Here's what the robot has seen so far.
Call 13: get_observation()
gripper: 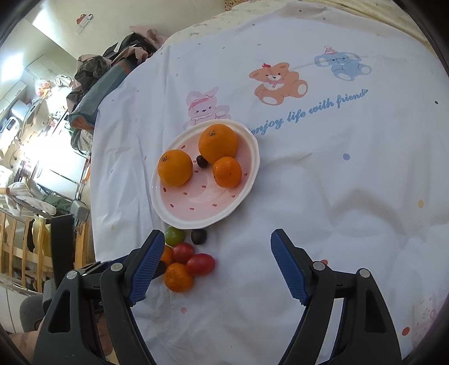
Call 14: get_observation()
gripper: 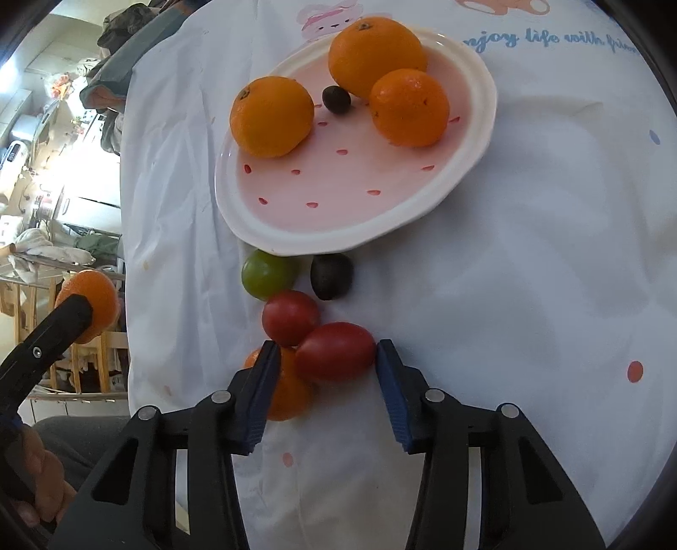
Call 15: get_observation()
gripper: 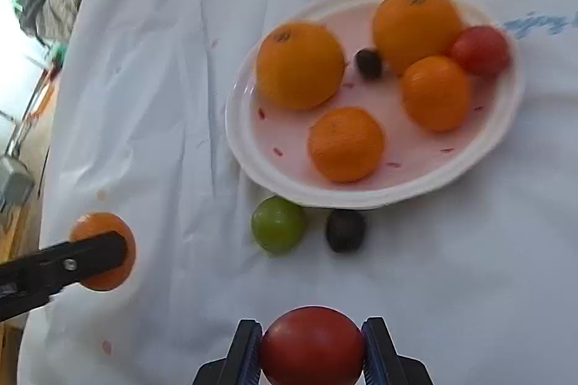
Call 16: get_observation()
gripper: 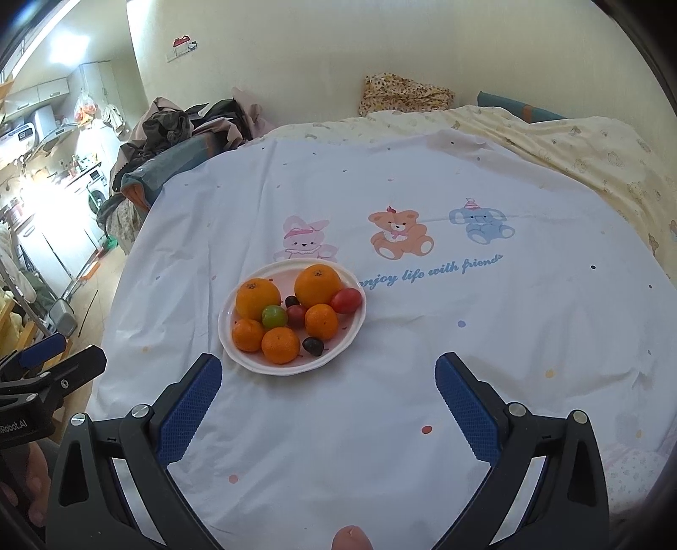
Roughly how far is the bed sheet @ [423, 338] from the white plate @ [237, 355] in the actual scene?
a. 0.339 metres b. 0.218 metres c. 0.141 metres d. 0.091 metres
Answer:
b. 0.218 metres
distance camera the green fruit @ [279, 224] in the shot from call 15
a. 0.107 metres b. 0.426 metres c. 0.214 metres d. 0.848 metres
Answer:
c. 0.214 metres
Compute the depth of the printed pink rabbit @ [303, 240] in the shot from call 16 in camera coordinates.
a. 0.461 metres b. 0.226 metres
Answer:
a. 0.461 metres
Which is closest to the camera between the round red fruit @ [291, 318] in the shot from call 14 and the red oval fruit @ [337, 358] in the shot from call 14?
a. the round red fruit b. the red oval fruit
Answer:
b. the red oval fruit
